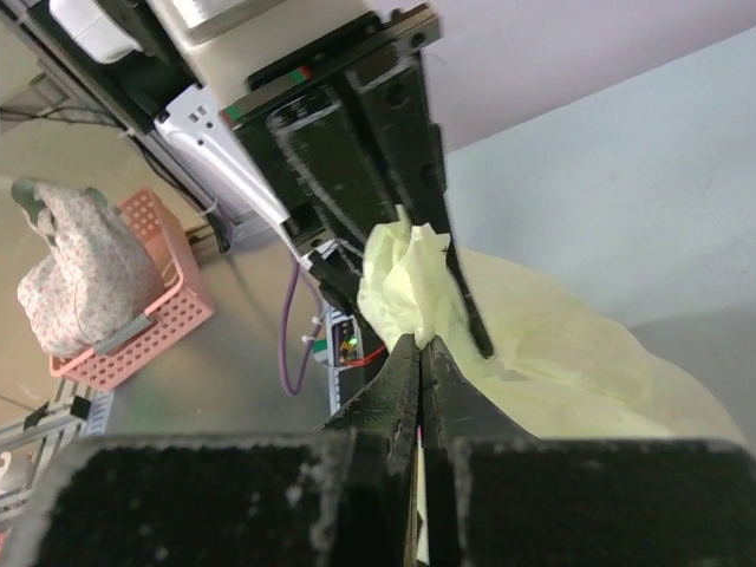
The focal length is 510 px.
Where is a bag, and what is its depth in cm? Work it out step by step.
Position in the image: (90, 288)
Opposite edges: (35, 180), (113, 335)
Apparent span = √((113 − 35)² + (335 − 180)²) = 174 px
Real span ≈ 22.1 cm
Distance = focal length × real span ÷ apparent span = 510 × 22.1 ÷ 174 = 64.8 cm
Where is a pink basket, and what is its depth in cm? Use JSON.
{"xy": [181, 310], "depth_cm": 69.0}
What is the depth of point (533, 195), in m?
0.66
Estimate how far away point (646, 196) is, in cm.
59.3
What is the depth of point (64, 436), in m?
0.69
